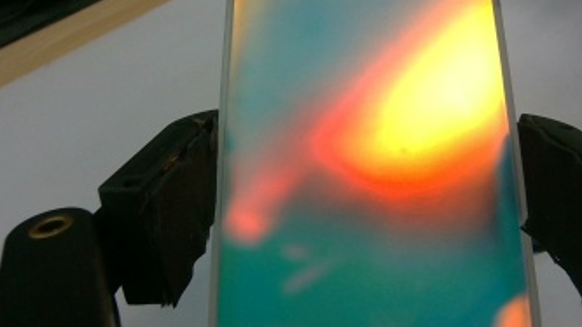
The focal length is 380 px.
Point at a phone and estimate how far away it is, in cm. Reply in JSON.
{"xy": [371, 242], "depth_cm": 7.9}
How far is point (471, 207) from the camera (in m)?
0.080
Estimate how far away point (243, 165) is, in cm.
7.9
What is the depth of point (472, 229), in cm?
8.0
